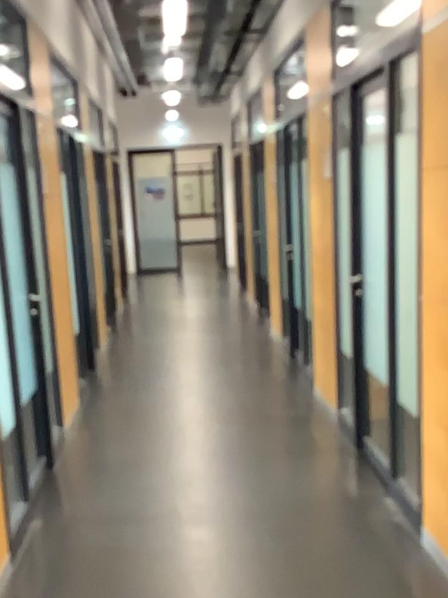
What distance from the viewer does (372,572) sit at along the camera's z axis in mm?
3867

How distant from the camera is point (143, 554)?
4184mm

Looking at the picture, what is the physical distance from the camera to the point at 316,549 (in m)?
4.14

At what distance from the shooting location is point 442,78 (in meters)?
3.63

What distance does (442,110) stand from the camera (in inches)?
144

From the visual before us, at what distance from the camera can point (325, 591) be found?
3.69m

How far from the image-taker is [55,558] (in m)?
4.20
